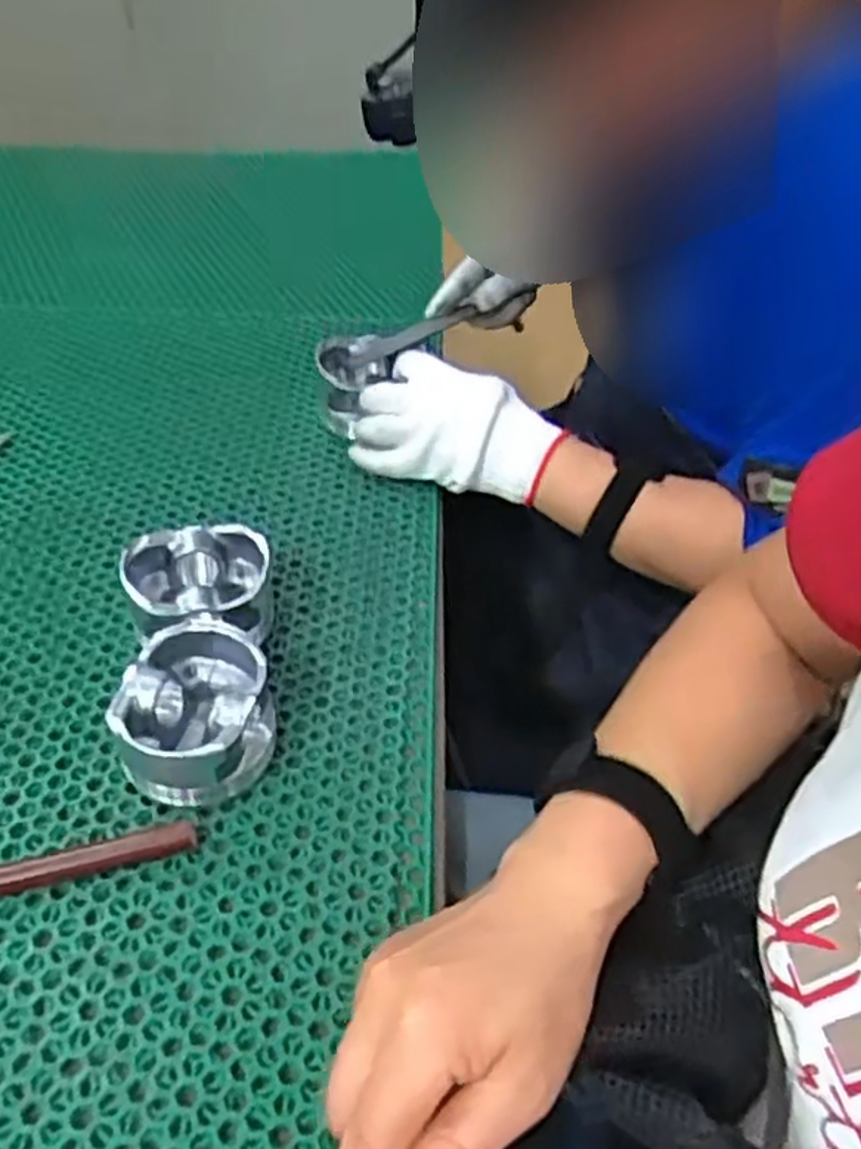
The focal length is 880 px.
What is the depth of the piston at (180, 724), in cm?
47.5
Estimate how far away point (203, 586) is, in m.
0.505
